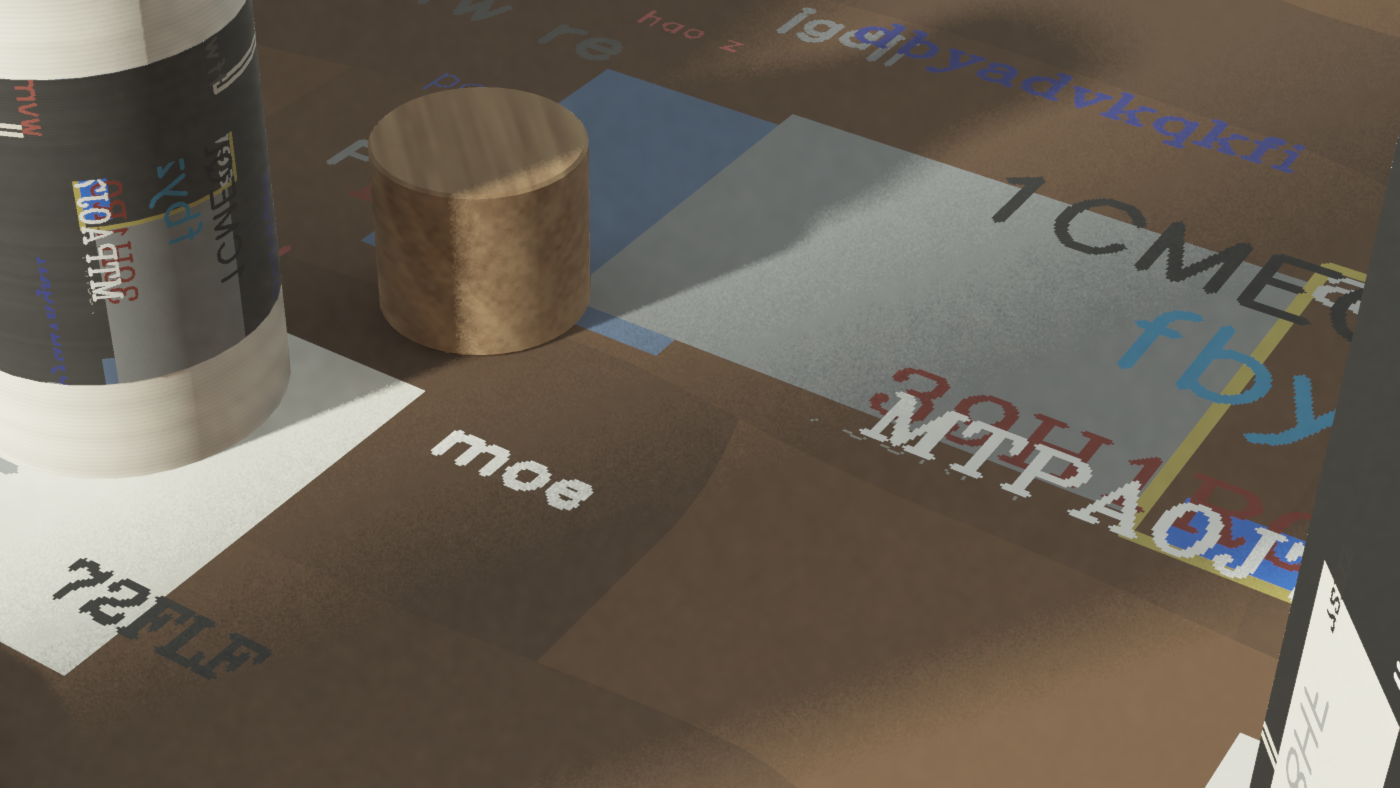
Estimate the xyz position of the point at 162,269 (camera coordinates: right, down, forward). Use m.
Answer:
(-0.066, -0.015, 0.281)

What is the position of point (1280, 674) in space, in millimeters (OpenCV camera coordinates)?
(42, 20, 166)

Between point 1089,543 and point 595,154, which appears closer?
point 1089,543

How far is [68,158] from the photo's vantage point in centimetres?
26.8

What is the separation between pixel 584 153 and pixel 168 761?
0.341ft

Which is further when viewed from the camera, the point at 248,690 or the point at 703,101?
the point at 703,101

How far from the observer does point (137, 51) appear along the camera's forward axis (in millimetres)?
264

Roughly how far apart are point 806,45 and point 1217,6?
77mm

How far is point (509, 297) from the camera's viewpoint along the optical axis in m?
0.314

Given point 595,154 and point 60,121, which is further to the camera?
point 595,154

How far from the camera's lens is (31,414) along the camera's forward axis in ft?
0.957

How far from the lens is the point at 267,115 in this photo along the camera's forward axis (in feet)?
1.224

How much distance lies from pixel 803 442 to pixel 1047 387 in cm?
3.7

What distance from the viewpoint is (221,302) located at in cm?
29.0

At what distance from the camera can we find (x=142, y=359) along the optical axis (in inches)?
11.28

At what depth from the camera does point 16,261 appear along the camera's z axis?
27.7 cm

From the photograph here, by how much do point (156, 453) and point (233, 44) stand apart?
5.5 centimetres
